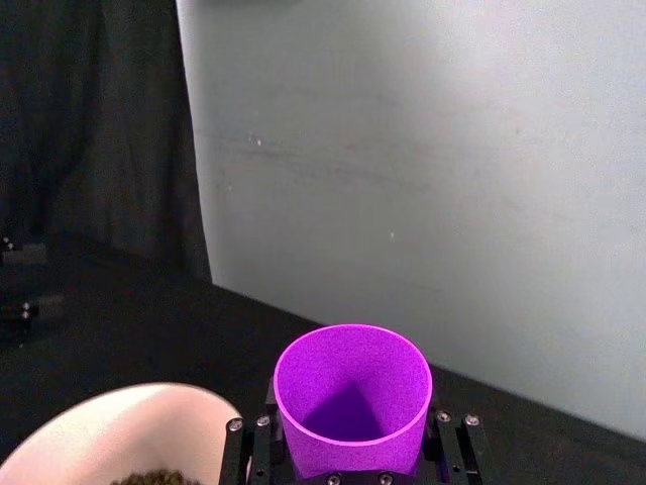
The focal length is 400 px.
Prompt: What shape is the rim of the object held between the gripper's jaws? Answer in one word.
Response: Round

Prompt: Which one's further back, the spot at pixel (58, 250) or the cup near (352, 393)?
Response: The spot at pixel (58, 250)

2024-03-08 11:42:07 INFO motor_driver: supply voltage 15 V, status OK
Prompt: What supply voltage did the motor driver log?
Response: The motor driver logged a supply voltage of 15 V.

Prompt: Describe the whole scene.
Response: A black gripper holds an empty purple cup over a black surface. To its left is a pale pinkish container with some brownish-green material inside. Behind them are a plain grey wall or panel and a dark curtain.

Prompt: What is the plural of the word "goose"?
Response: The plural of "goose" is "geese".

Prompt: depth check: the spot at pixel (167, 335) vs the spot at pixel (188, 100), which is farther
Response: The spot at pixel (188, 100)

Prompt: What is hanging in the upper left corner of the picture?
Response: It is a dark piece of cloth that looks like a black curtain.

